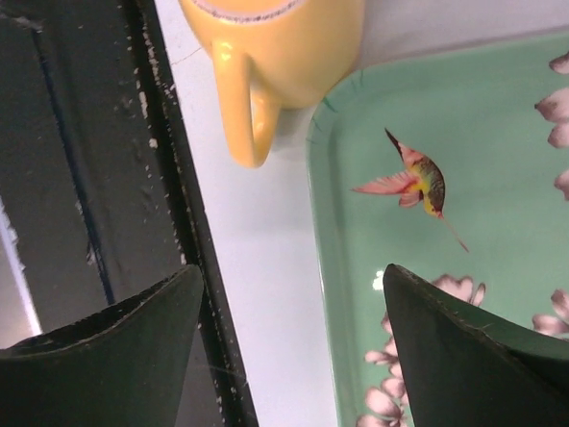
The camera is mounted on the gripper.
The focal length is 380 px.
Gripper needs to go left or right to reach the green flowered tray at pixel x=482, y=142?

right

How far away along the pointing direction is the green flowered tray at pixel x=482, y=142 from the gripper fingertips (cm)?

8.8 centimeters

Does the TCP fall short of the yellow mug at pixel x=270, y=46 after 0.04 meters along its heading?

yes

